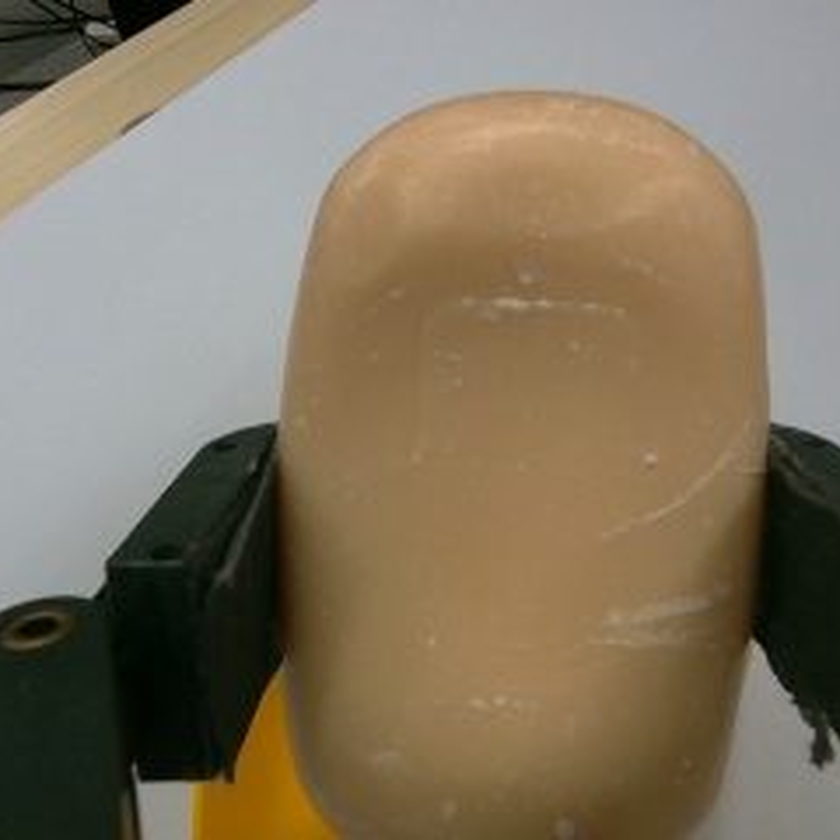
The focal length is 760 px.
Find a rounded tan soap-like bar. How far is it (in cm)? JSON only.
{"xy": [523, 428], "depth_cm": 7.9}
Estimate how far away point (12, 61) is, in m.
2.169
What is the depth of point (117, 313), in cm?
25.1
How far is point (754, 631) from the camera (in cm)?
9.1
